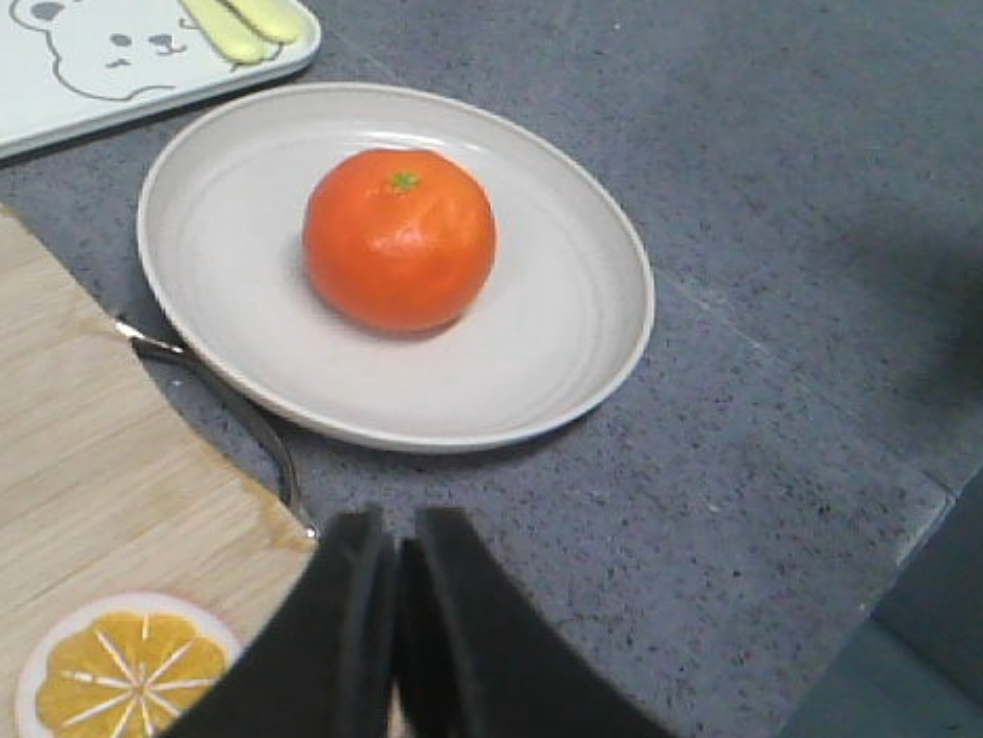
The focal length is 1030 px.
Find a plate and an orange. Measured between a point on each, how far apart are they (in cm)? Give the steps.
Plate: pixel (554, 332), depth ≈ 40.9 cm
Orange: pixel (401, 227), depth ≈ 35.6 cm
Difference across the image ≈ 7.1 cm
Depth difference = 40.9 − 35.6 = 5.3 cm
Distance = √(difference across the image² + depth difference²) = √(7.1² + 5.3²) = 8.9 cm
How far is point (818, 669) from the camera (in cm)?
32.9
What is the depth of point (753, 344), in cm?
43.1
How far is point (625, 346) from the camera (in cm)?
38.5
